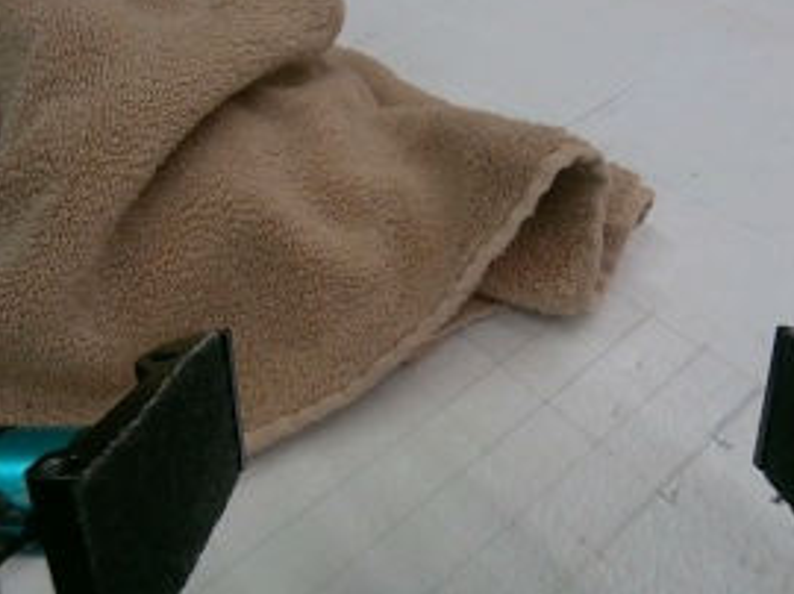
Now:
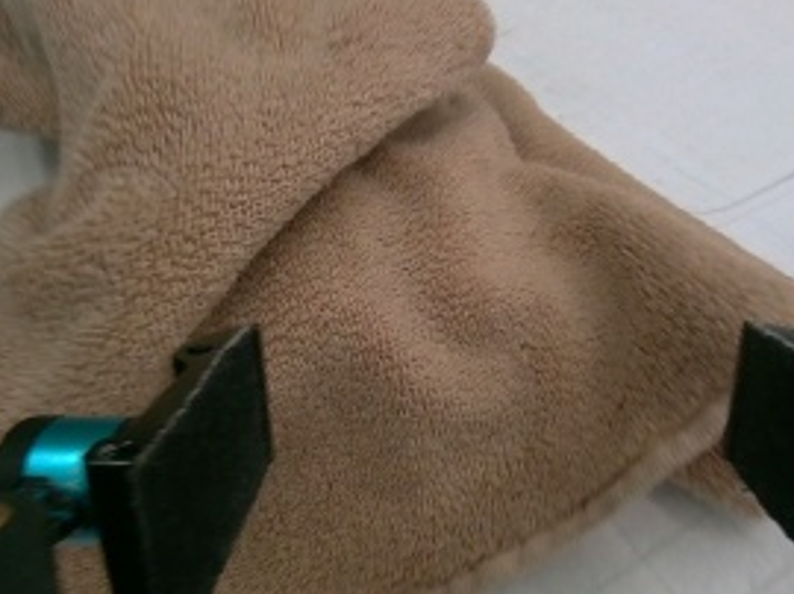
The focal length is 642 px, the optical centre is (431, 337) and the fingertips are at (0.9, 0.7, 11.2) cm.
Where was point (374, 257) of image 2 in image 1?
[263, 161]
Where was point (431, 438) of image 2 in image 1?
[323, 292]
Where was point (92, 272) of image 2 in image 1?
[41, 166]
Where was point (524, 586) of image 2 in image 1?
[410, 394]
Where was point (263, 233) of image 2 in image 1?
[172, 133]
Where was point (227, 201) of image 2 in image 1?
[142, 106]
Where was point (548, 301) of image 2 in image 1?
[403, 186]
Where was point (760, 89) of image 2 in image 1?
[574, 53]
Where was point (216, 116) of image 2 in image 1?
[127, 52]
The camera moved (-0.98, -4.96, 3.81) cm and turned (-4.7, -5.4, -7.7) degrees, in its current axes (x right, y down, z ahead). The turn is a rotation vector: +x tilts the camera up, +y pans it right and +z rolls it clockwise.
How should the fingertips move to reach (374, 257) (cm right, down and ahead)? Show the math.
In image 1: (263, 161)
Lens distortion: small
With the camera's turn undone = (263, 161) rotated by (4.7, 5.4, 7.7) degrees = (351, 90)
Disparity in y = 90 - 257 = -167 px
Pixels from centre = 90 - 337 = -247 px
Depth = (focal length * move down - pixels from centre * move ahead) / disparity = (642 * (-4.96) - (-247) * 3.81) / (-167) = (-3184.32 - (-941.07)) / (-167) = -2243.25 / (-167) = 13.4 cm
Right of the camera = (x - centre x) * depth / focal length = (374 - 431) * 13.4 / 642 = -1.2 cm
Down from the camera = (y - centre y) * depth / focal length = (257 - 337) * 13.4 / 642 = -1.7 cm
From the fingertips = (right, down, depth) - fingertips = (-1.2, -1.7, 13.4) - (0.9, 0.7, 11.2) = (-2.1, -2.4, 2.2) cm
Between the fingers? no
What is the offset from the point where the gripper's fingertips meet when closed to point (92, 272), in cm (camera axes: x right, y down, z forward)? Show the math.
In image 1: (41, 166)
Lens distortion: small
With the camera's turn undone = (41, 166) rotated by (4.7, 5.4, 7.7) degrees = (139, 72)
Disparity in y = 72 - 272 = -200 px
Pixels from centre = 72 - 337 = -265 px
Depth = (focal length * move down - pixels from centre * move ahead) / disparity = (642 * (-4.96) - (-265) * 3.81) / (-200) = (-3184.32 - (-1009.65)) / (-200) = -2174.67 / (-200) = 10.9 cm
Right of the camera = (x - centre x) * depth / focal length = (92 - 431) * 10.9 / 642 = -5.8 cm
Down from the camera = (y - centre y) * depth / focal length = (272 - 337) * 10.9 / 642 = -1.1 cm
From the fingertips = (right, down, depth) - fingertips = (-5.8, -1.1, 10.9) - (0.9, 0.7, 11.2) = (-6.7, -1.8, -0.3) cm
Between the fingers? no
